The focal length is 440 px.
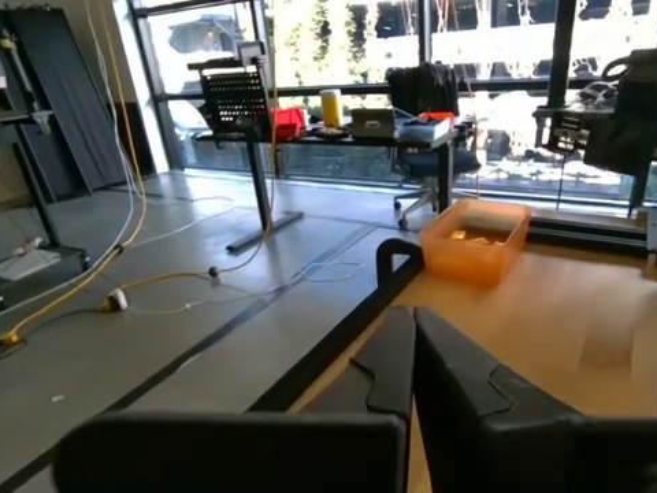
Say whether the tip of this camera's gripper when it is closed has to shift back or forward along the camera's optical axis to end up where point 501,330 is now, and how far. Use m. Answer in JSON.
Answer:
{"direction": "forward", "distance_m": 0.411}

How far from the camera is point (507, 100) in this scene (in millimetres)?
3090

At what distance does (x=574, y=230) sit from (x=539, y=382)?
16.52 inches

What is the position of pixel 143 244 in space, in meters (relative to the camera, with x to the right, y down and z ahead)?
(-1.336, -0.013, 3.350)

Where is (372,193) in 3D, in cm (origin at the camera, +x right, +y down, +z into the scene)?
(40.9, -47.5, 400.3)

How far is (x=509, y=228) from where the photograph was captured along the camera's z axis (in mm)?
746

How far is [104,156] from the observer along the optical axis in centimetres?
463.8

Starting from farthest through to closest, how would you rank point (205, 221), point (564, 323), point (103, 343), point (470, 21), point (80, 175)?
point (80, 175), point (205, 221), point (470, 21), point (103, 343), point (564, 323)

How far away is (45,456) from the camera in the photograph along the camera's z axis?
150.7 centimetres

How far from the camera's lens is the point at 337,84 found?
3.680m

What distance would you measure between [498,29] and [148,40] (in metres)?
3.394

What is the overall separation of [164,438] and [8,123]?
128.38 inches

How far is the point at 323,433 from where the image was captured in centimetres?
3.5

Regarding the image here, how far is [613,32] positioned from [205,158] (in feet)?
12.957

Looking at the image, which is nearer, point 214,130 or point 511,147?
point 214,130

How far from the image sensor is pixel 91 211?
4.227 m

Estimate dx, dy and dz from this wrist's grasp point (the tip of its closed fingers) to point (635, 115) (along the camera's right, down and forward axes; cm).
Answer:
(34.7, -17.7, 38.8)

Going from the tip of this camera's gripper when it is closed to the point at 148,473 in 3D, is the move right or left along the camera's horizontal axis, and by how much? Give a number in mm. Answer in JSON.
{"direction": "left", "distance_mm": 35}

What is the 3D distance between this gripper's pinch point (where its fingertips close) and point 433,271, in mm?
586

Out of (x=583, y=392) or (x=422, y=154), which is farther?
(x=422, y=154)

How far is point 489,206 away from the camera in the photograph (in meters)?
0.778

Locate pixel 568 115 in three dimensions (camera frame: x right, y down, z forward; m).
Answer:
(0.309, -0.169, 0.543)

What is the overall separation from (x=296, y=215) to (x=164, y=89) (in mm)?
2247

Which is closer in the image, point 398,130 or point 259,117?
point 398,130

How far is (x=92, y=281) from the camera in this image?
2835 mm

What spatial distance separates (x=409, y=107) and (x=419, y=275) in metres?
2.679

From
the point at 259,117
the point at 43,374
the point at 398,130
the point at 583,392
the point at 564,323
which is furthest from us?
the point at 259,117
